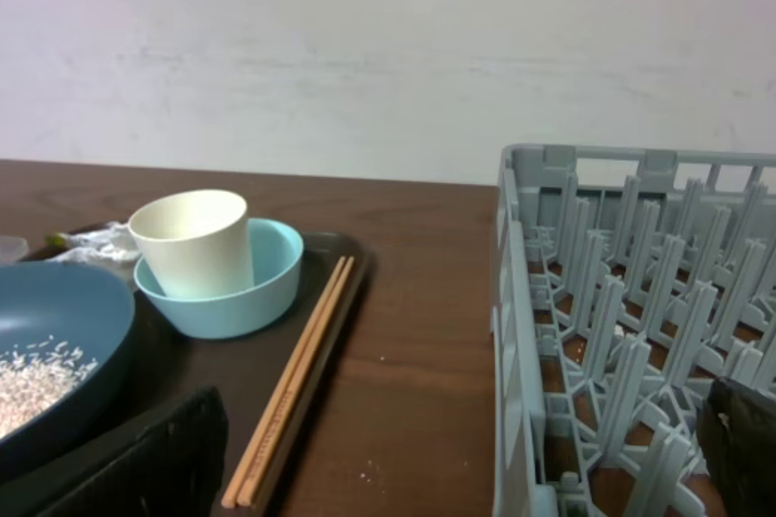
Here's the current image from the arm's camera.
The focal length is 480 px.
Would the small light-blue bowl seen at x=223, y=317 be left of centre in a horizontally flipped copy of this image? No
Suppose you stand behind the camera facing the same way. Which shoulder, right or left, is the small light-blue bowl seen at x=223, y=317 closer to? Left
